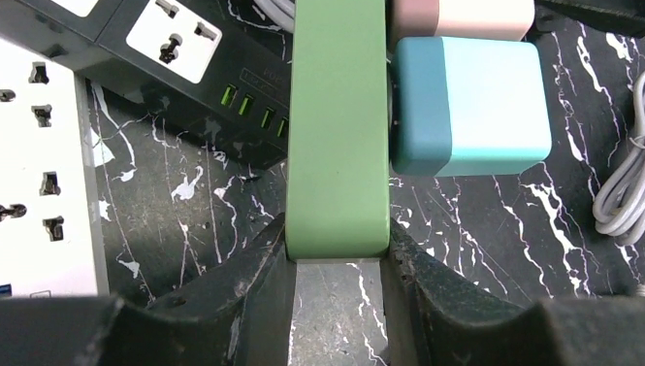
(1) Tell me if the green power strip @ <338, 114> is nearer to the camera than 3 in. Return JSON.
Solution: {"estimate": false}
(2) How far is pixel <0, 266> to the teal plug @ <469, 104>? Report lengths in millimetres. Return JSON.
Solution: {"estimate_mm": 190}
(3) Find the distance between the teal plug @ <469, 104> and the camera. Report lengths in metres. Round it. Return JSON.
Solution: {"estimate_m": 0.12}
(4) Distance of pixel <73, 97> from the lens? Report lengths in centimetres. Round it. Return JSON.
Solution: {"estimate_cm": 19}
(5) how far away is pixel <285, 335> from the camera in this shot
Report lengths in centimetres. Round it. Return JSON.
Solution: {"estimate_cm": 13}
